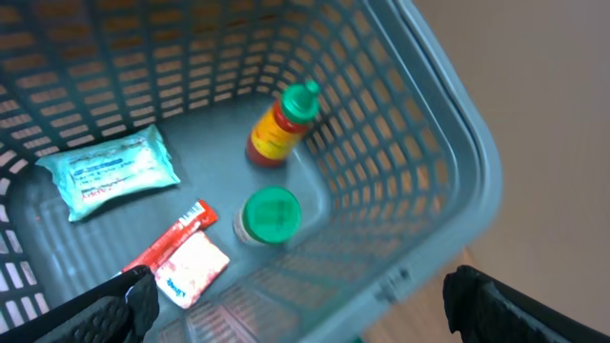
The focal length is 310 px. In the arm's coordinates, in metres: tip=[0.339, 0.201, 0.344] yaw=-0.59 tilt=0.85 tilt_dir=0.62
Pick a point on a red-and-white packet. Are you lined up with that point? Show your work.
Red-and-white packet: at (200, 217)
Spot straight below the gripper: (210, 276)
Gap right in the picture: about -0.018 m
Gap up in the picture: about 0.070 m
Picture right, in the arm's axes = (cos(yaw), sin(yaw)) = (cos(-0.59), sin(-0.59)) = (0.831, -0.556)
Picture up, in the arm's axes = (-sin(yaw), cos(yaw)) = (0.556, 0.831)
Move = gap right * picture right + gap up * picture up = -0.018 * (0.831, -0.556) + 0.070 * (0.556, 0.831) = (0.024, 0.068) m
New position = tip + move = (0.339, 0.201) + (0.024, 0.068) = (0.363, 0.269) m
Distance to move = sqrt(0.024^2 + 0.068^2) = 0.072 m
Lined up (within 0.02 m)? 0.072 >= 0.02, so no
